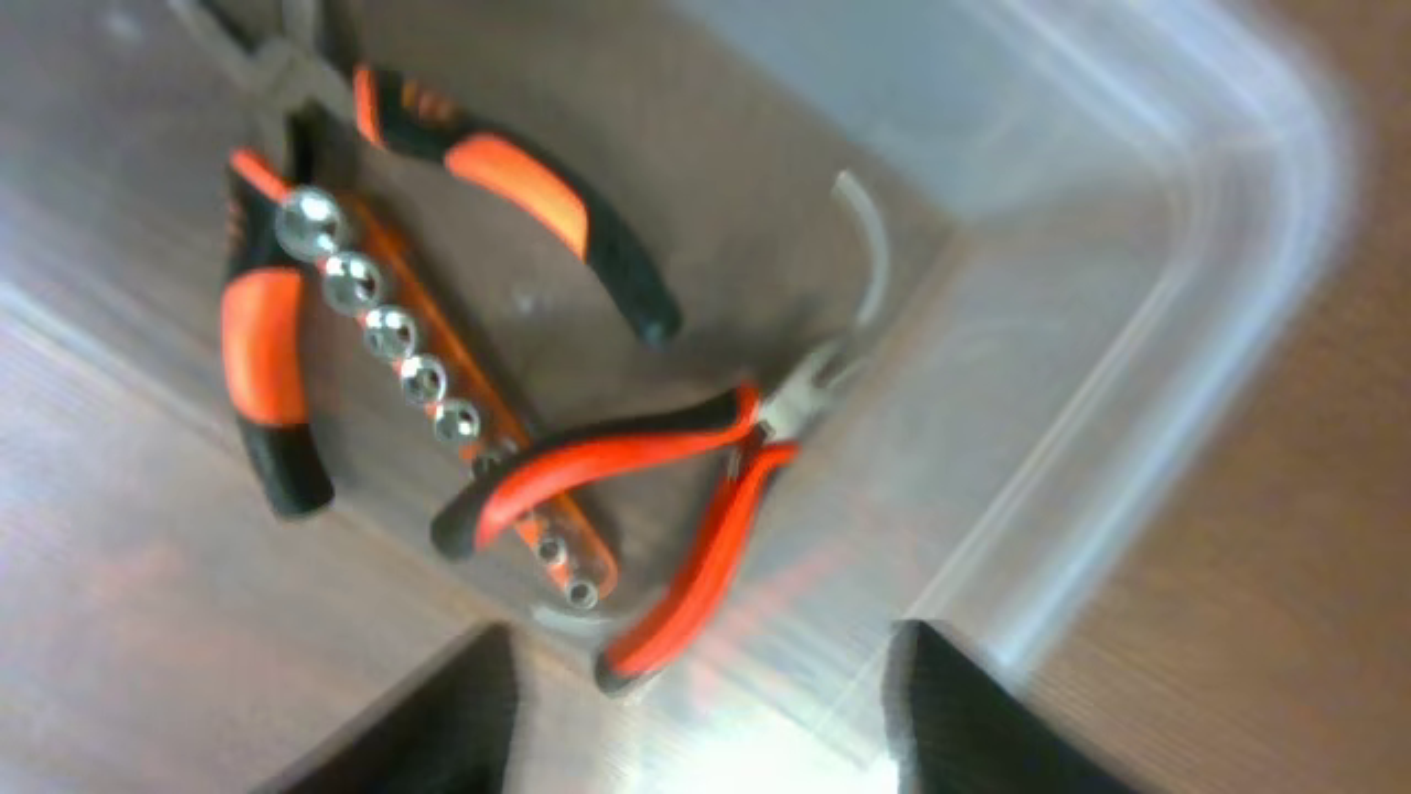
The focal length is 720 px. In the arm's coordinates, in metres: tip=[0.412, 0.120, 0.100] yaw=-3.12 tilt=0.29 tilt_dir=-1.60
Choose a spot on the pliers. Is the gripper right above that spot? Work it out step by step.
Pliers: at (737, 422)
Spot straight below the gripper: (694, 469)
Offset right in the picture ≈ 0.010 m
Offset up in the picture ≈ 0.017 m
Picture right, in the arm's axes = (cos(yaw), sin(yaw)) = (cos(-3.12), sin(-3.12)) = (-1.000, -0.022)
Picture up, in the arm's axes = (-sin(yaw), cos(yaw)) = (0.022, -1.000)
Move = offset right * picture right + offset up * picture up = 0.010 * (-1.000, -0.022) + 0.017 * (0.022, -1.000) = (-0.010, -0.017) m
Target = tip + move = (0.412, 0.120) + (-0.010, -0.017) = (0.402, 0.103) m
Distance to move = sqrt((-0.010)^2 + (-0.017)^2) = 0.01972 m
Lined up (within 0.02 m)? 0.01972 < 0.02, so yes
